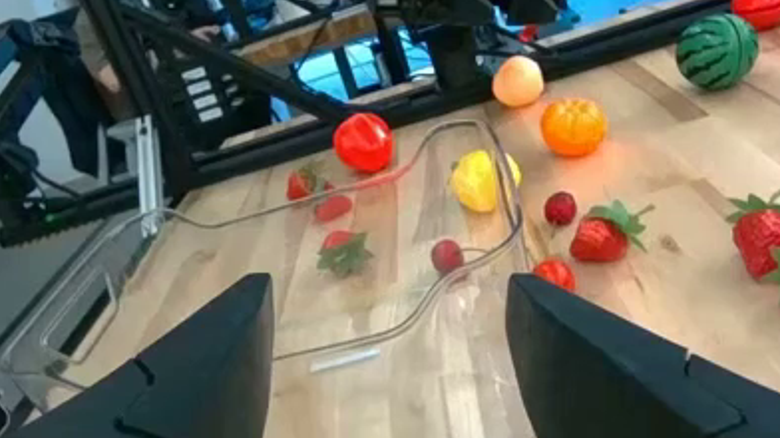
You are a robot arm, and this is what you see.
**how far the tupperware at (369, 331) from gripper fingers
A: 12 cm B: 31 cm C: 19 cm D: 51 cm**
B

